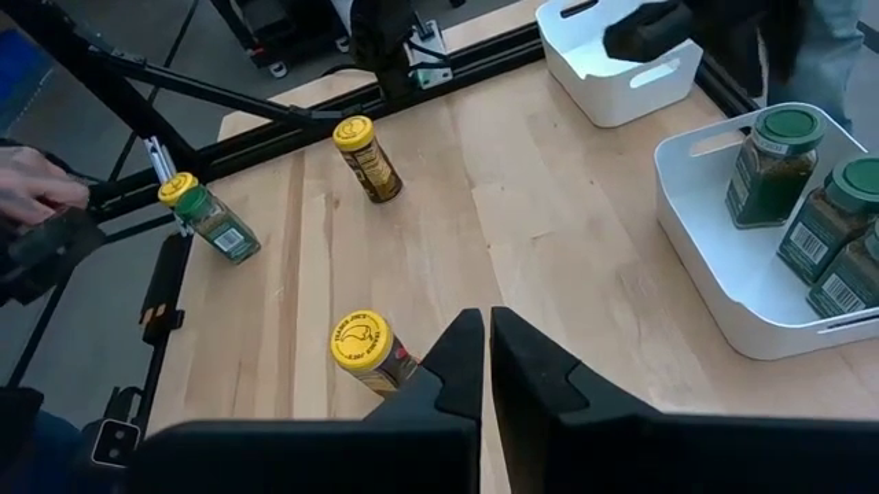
**Question:** How long is the green-lidded spice jar at <776, 162> in reality?
**Answer:** 11.2 centimetres

**Question:** What is the distance between the camera and the yellow-lidded jar at <371, 354>?
**Answer:** 33.8 centimetres

**Question:** Tell me how far into the scene the white tray at <751, 290> sits, measured from the camera.
**Answer:** 37.9 centimetres

